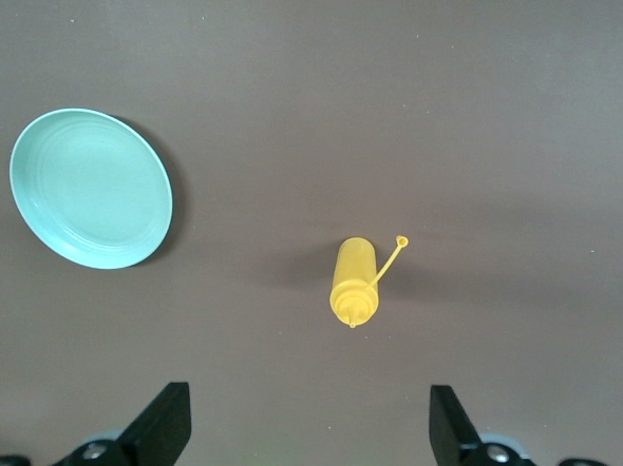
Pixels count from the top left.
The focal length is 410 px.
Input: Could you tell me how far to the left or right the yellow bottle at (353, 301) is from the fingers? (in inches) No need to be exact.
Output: Right by 1 inch.
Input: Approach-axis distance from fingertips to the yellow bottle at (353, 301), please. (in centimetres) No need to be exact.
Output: 22 centimetres.
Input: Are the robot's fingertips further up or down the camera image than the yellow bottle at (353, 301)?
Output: The robot's fingertips are further down in the camera image.
